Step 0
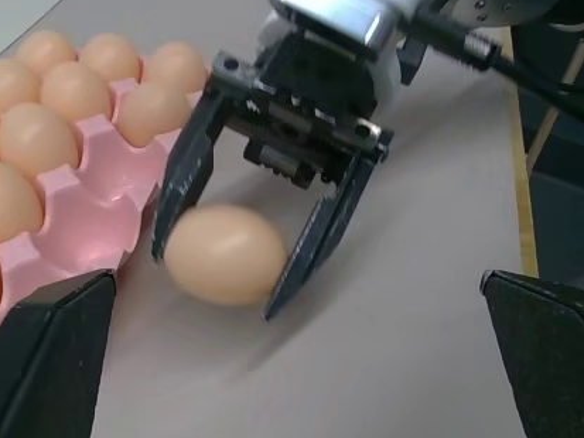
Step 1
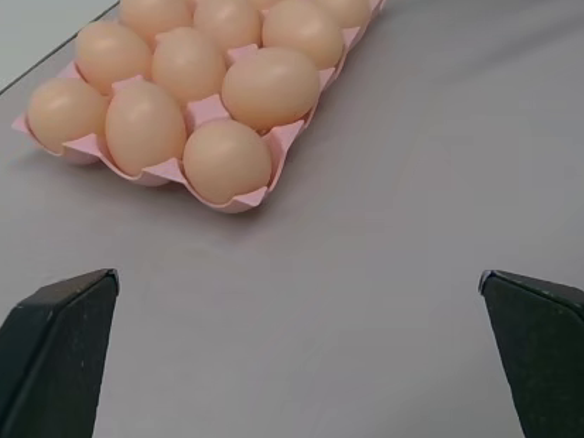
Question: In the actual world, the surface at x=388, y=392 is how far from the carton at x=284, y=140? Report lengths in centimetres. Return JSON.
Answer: {"result_cm": 12.3}

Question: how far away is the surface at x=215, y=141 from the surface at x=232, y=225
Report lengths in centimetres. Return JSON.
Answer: {"result_cm": 4.0}

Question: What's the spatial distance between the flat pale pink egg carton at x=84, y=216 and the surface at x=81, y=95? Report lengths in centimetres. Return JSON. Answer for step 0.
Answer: {"result_cm": 7.9}

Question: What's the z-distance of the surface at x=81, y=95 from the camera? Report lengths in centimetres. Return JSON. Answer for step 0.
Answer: {"result_cm": 30.2}

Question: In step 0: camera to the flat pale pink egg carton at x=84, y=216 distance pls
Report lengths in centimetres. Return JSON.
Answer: {"result_cm": 26.2}

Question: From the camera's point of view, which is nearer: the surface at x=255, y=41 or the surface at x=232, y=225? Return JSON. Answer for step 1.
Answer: {"result": "surface at x=232, y=225"}

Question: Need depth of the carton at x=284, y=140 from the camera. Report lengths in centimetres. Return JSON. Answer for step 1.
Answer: {"result_cm": 26.3}

